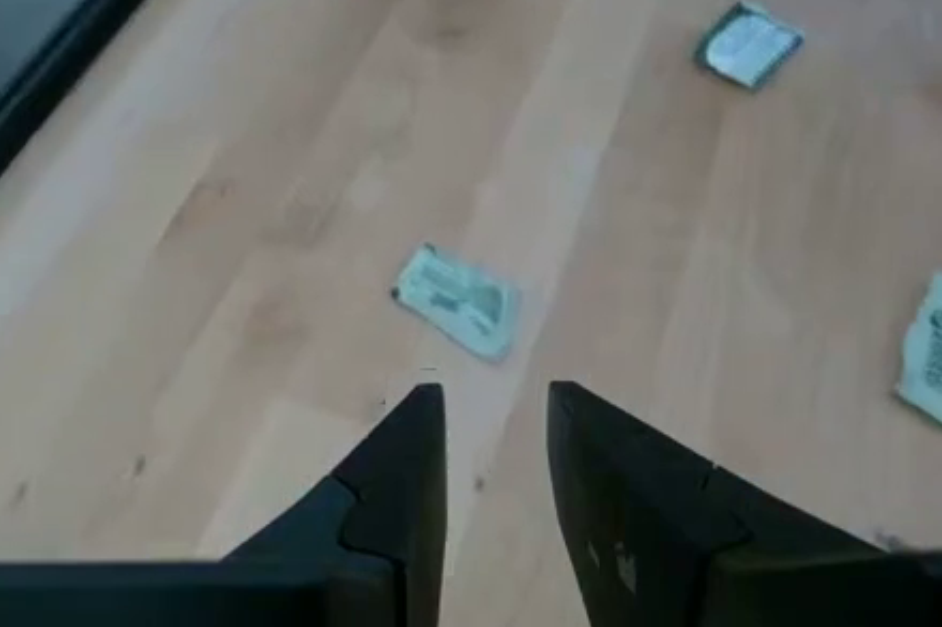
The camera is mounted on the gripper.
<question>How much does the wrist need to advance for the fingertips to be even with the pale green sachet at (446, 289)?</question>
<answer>0.185 m</answer>
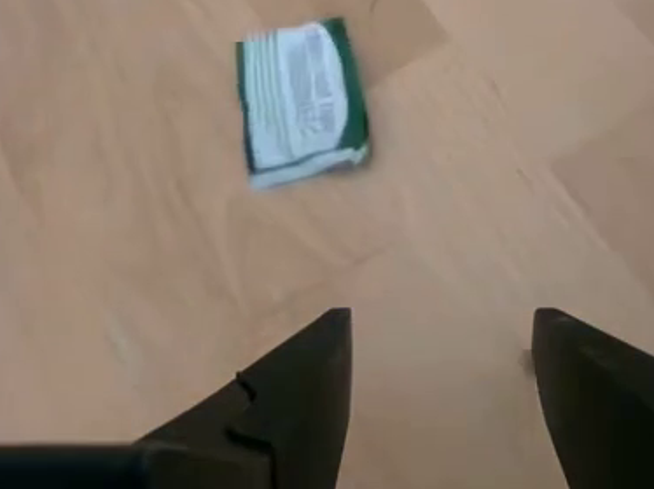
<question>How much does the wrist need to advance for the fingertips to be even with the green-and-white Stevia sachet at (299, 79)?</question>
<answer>0.079 m</answer>
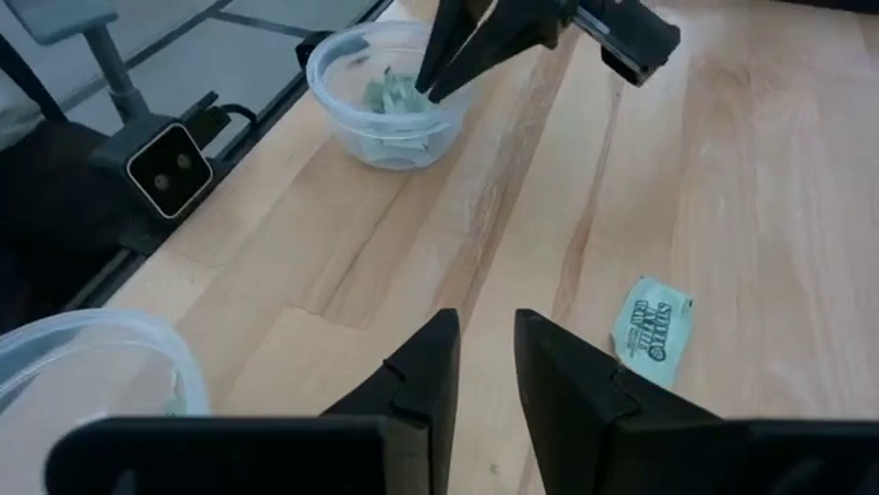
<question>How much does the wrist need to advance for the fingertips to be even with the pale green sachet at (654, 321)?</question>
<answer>0.101 m</answer>
